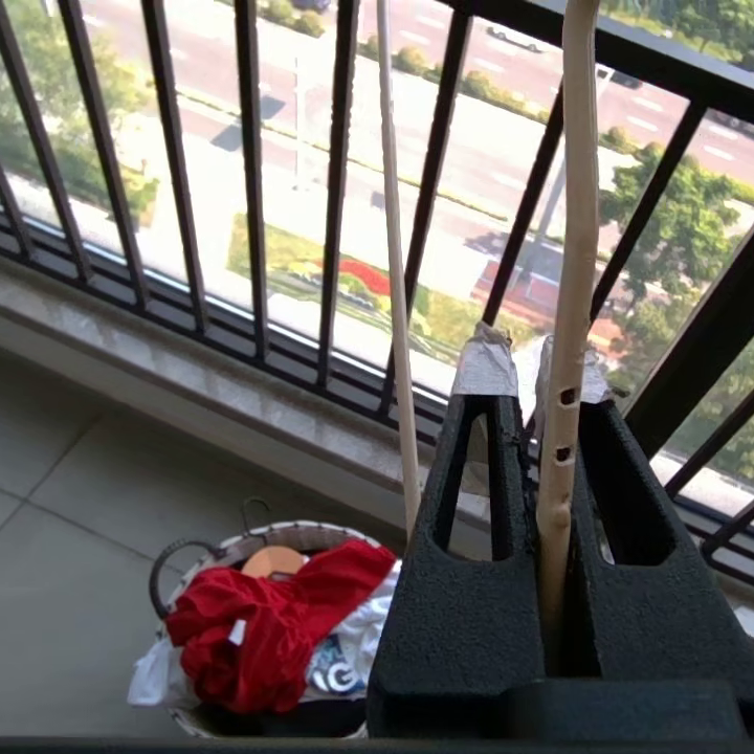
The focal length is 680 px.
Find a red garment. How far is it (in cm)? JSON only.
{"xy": [248, 677], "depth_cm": 90.1}
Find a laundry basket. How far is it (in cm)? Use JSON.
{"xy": [304, 535], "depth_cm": 109.6}
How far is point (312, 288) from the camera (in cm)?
114.1
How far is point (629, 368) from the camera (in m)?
1.04
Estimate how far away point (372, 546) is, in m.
1.07
